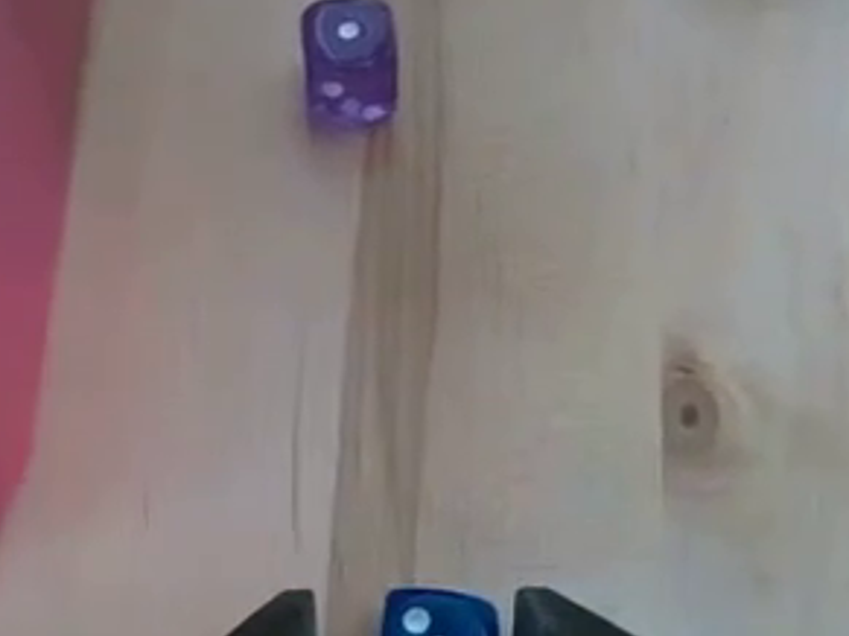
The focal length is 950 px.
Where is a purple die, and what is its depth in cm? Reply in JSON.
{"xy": [348, 39], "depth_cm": 13.4}
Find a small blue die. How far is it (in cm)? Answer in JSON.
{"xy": [439, 634], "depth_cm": 11.0}
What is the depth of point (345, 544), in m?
0.124
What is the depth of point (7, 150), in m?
0.114
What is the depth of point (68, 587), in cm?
12.3
